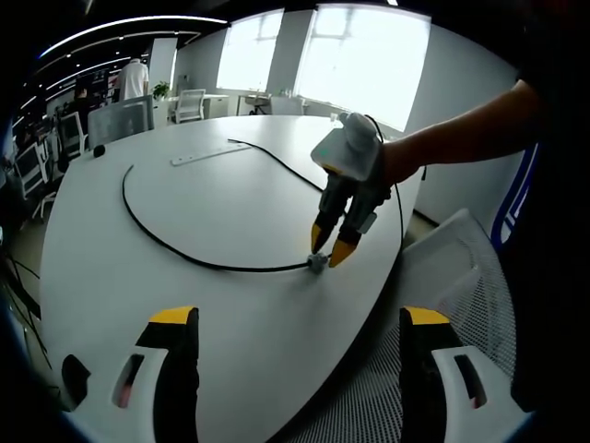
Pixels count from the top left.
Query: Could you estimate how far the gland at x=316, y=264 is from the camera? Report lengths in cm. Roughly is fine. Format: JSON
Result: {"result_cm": 28}
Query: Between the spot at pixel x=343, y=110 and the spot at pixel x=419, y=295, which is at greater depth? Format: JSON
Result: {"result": "spot at pixel x=343, y=110"}
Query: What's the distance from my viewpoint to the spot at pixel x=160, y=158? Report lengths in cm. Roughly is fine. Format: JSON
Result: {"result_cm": 48}
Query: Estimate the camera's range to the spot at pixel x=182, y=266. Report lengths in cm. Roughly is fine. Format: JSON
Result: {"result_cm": 24}
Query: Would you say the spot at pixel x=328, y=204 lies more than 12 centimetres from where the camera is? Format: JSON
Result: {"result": true}
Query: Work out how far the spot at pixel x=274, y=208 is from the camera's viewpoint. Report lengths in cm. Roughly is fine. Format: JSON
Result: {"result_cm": 39}
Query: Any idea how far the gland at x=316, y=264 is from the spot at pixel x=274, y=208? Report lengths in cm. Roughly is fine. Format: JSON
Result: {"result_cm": 16}
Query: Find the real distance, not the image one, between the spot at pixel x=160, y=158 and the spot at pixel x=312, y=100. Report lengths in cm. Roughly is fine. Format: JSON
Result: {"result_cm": 270}
